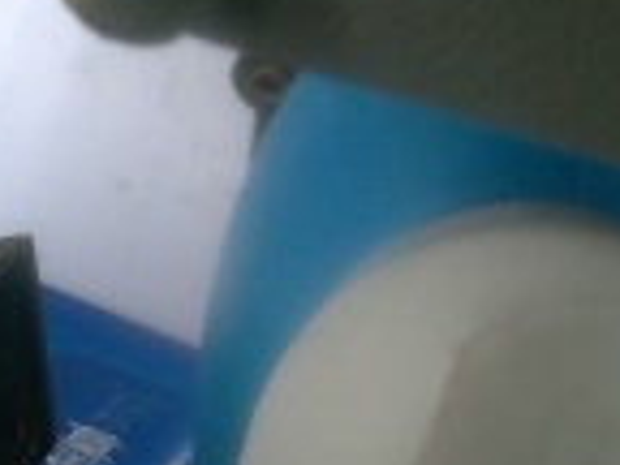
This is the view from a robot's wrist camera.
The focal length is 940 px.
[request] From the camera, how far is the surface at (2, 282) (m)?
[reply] About 0.106 meters
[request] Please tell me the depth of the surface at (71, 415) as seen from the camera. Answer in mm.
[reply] About 306 millimeters
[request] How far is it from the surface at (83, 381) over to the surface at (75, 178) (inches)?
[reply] About 3.6 inches
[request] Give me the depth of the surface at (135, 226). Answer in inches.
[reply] About 15.1 inches
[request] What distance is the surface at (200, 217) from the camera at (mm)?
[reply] About 377 millimeters
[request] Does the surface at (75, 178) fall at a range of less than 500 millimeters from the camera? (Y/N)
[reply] Y
